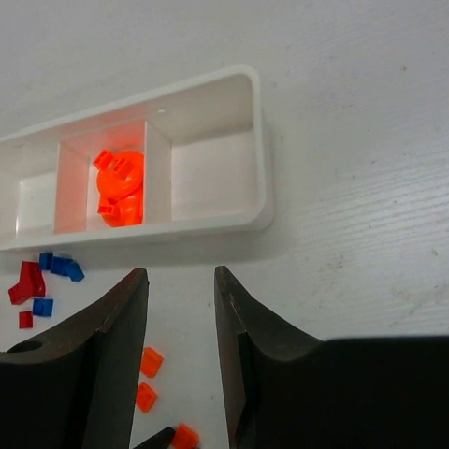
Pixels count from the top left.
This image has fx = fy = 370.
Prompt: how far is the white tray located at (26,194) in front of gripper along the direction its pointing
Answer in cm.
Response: Around 18.6 cm.

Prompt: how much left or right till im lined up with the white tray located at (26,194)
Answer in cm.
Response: Left 16.3 cm.

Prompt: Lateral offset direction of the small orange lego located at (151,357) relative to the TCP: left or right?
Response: Left.

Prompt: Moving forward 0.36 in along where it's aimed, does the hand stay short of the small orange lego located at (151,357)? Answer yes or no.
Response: Yes.

